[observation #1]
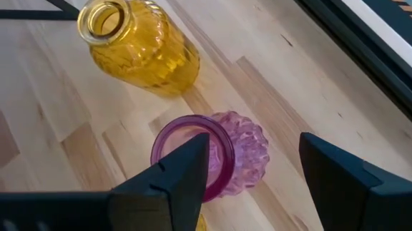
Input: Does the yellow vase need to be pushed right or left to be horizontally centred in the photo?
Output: Right
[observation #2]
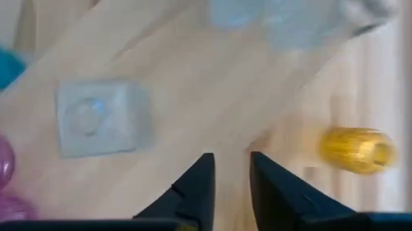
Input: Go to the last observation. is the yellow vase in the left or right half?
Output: Right
